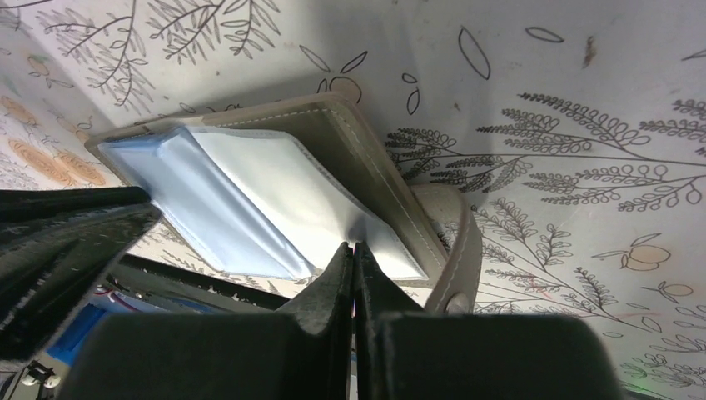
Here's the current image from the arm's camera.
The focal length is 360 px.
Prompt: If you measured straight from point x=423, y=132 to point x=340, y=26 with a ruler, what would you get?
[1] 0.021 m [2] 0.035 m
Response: 2

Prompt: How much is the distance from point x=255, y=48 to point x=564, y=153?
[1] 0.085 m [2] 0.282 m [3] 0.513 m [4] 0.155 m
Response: 1

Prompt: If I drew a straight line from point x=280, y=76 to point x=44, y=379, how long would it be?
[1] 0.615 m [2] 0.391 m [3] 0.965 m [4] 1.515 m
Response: 4

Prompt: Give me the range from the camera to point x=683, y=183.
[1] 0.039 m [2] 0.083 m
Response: 2

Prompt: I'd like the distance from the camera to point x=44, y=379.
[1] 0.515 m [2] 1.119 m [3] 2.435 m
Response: 2

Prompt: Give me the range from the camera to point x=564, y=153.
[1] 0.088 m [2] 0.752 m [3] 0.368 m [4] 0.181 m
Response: 1

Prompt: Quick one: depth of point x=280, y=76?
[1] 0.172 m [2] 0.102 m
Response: 2

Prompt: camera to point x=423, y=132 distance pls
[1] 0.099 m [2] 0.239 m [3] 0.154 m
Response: 1

